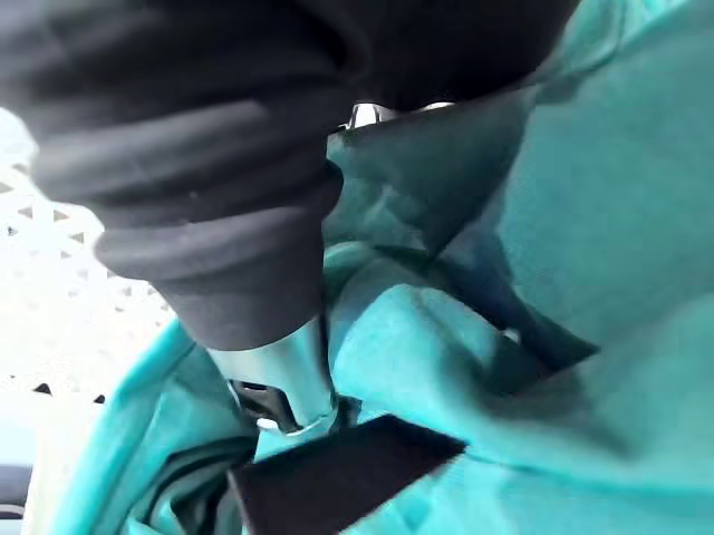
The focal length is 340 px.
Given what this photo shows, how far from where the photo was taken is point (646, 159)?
0.082 meters

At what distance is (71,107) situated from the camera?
0.048 meters

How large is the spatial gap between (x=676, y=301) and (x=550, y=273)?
3.0cm

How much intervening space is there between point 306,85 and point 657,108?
3.55 inches

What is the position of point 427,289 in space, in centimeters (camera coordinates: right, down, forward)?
(1.8, 0.2, 7.4)

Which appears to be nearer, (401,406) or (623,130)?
(401,406)

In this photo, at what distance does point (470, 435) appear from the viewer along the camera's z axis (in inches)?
2.46

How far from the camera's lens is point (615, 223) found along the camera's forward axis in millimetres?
80

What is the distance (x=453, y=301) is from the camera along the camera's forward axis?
2.88 inches

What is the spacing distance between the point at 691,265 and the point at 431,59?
3.42 inches

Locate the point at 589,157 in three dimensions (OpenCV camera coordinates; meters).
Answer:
(0.063, -0.032, 0.087)

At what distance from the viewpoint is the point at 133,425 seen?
92mm

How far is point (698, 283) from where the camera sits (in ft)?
0.270

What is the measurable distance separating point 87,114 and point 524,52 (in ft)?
0.364

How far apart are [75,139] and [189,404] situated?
0.227 ft

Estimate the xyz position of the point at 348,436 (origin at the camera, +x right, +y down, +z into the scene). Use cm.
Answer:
(0.0, 2.9, 6.2)

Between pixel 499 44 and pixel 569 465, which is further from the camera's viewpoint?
pixel 499 44

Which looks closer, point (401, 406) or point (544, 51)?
point (401, 406)

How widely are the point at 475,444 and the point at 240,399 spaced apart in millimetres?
50

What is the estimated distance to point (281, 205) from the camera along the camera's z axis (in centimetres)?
6.0

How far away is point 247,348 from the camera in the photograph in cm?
6.5
